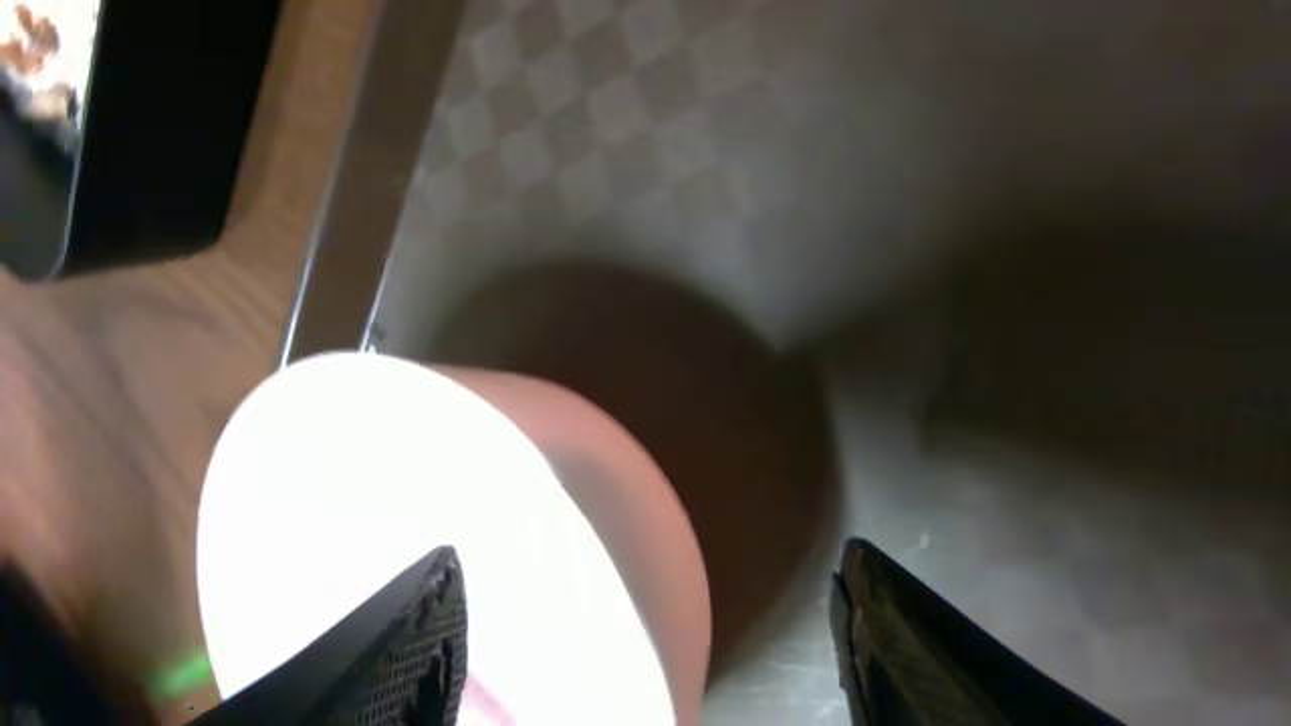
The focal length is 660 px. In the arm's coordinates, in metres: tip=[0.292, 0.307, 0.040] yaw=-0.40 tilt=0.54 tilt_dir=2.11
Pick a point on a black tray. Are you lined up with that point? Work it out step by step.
Black tray: pixel (124, 204)
Spot straight below the gripper: (662, 576)
Offset right in the image: about -0.158 m
Offset up in the image: about 0.066 m
Image right, in the arm's axes = (cos(yaw), sin(yaw)) = (cos(-0.40), sin(-0.40)) = (0.921, -0.389)
Image up, in the arm's axes = (-sin(yaw), cos(yaw)) = (0.389, 0.921)
Move = offset right * image right + offset up * image up = -0.158 * (0.921, -0.389) + 0.066 * (0.389, 0.921) = (-0.120, 0.122) m
New position = tip + move = (0.292, 0.307) + (-0.120, 0.122) = (0.172, 0.429) m
Distance to move = sqrt((-0.120)^2 + 0.122^2) = 0.171 m
Lined up (within 0.02 m)? 0.171 >= 0.02, so no
